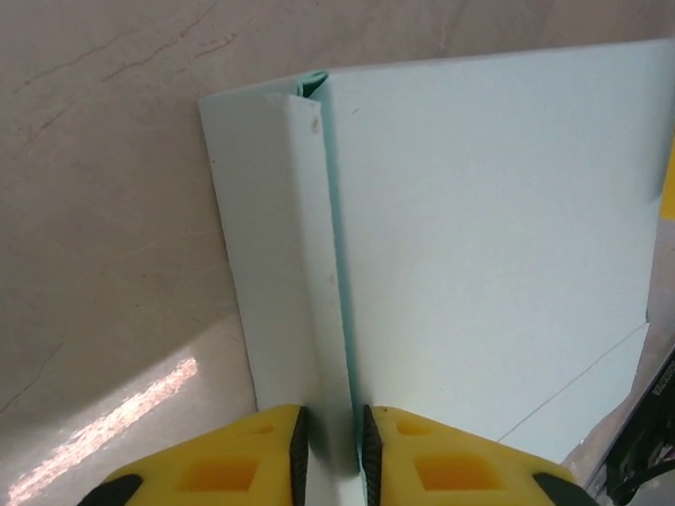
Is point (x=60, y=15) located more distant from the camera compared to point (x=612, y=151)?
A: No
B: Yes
A
